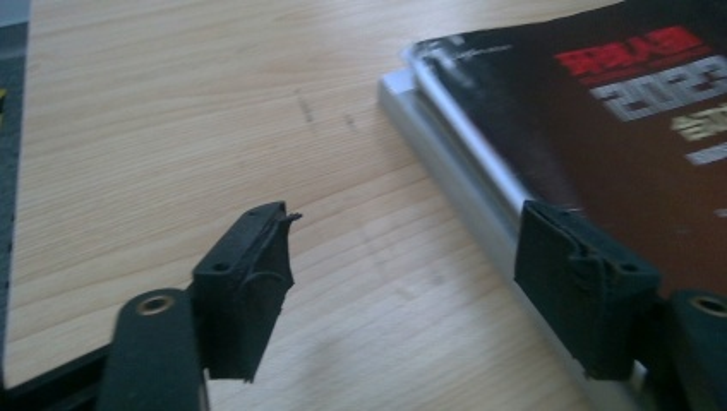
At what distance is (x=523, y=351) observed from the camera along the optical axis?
14.5 cm

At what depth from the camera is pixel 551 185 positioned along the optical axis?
0.141m

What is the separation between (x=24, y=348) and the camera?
0.475 ft

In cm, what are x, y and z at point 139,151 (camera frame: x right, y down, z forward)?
(-12.0, -2.9, 19.8)

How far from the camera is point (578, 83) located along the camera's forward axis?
173 mm

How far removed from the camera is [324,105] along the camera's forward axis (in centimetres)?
21.9

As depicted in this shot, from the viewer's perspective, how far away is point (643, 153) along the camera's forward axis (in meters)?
0.150

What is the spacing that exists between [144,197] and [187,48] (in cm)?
12.1

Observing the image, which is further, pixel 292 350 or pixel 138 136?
pixel 138 136

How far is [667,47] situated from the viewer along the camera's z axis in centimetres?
18.8

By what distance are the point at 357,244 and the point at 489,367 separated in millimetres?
73

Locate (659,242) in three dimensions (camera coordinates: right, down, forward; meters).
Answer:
(0.103, 0.013, 0.129)

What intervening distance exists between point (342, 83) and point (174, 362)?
202mm

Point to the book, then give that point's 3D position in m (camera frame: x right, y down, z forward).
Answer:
[619,129], at (0.109, -0.033, 0.158)

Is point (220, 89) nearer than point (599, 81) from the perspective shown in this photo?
No

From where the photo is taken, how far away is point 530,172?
0.144 meters

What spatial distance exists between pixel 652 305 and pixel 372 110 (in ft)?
0.569

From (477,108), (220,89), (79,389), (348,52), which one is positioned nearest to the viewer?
(79,389)
